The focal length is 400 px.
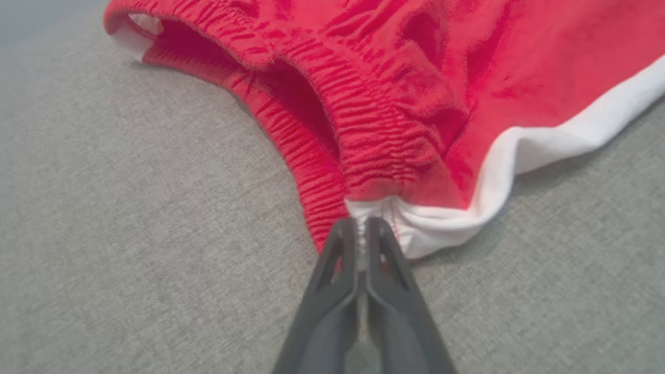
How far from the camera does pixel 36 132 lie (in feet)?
0.63

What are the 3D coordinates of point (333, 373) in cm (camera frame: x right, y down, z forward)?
(0.0, 3.0, 6.5)

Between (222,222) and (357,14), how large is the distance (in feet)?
0.32

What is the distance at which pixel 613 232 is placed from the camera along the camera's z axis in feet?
0.37

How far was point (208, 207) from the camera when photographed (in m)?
0.14

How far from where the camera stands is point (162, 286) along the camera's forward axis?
12.7 cm

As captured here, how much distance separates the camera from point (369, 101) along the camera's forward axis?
115mm

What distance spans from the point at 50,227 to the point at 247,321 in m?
0.09

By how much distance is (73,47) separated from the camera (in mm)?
248

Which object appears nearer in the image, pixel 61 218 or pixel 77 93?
pixel 61 218

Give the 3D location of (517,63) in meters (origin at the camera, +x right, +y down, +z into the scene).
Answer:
(0.067, -0.045, 0.143)

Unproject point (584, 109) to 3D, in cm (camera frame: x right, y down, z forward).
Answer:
(8.3, -2.6, 12.7)

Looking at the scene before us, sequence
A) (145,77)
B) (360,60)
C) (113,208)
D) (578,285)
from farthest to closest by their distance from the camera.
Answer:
(145,77)
(113,208)
(360,60)
(578,285)

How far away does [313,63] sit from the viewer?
0.13 metres

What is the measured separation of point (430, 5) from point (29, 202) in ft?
0.55

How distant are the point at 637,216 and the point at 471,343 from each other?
0.07 metres

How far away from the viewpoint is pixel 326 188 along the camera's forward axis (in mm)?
128

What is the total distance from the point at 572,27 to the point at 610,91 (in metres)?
0.03

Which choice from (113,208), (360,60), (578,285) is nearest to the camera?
(578,285)

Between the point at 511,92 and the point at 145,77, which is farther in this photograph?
the point at 145,77

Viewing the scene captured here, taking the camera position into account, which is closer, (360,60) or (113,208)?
(360,60)

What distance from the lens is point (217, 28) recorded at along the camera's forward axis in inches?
6.17

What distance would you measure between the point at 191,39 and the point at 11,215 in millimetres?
103
